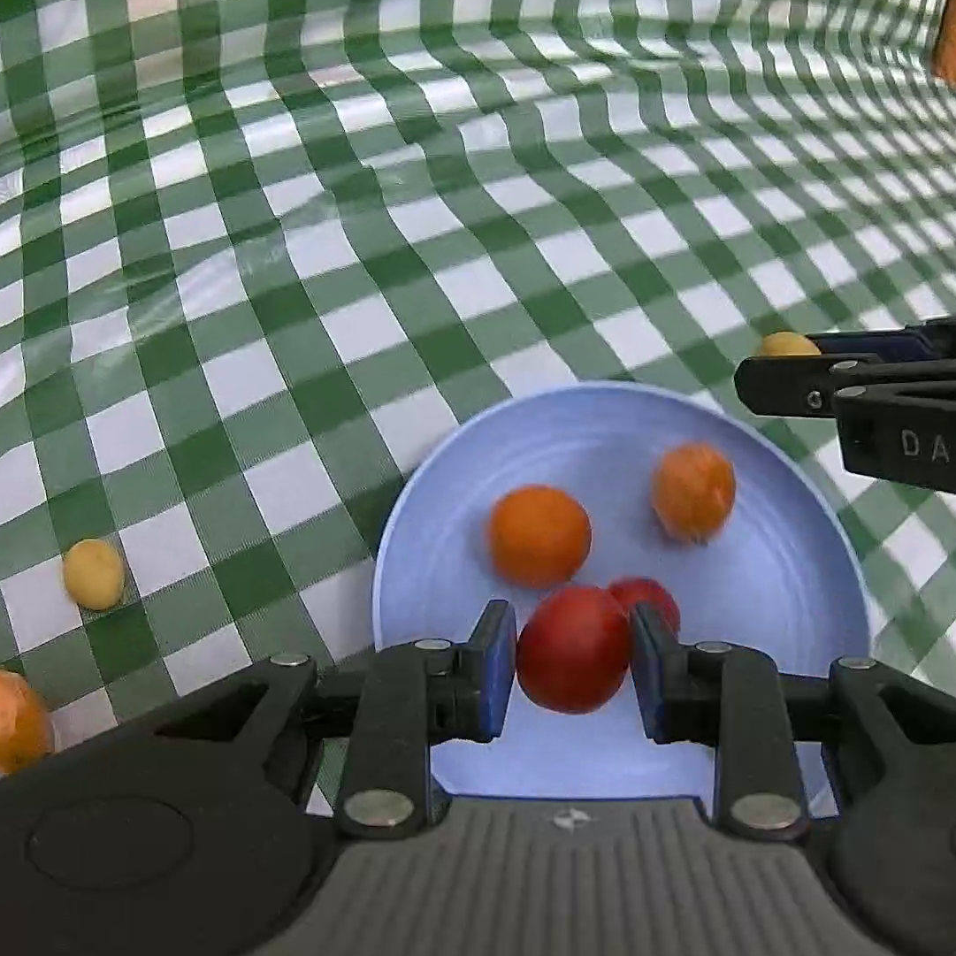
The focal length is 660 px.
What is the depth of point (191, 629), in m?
0.21
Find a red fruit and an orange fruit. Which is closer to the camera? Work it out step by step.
Red fruit: at (571, 651), depth ≈ 14.2 cm
Orange fruit: at (541, 536), depth ≈ 23.7 cm
Depths: 14.2 < 23.7
Closer to the camera: red fruit
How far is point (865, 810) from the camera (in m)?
0.06
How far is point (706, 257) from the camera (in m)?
0.39
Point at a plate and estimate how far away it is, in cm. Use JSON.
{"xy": [777, 584], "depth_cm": 28.1}
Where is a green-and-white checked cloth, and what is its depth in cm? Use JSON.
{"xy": [271, 172], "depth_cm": 33.4}
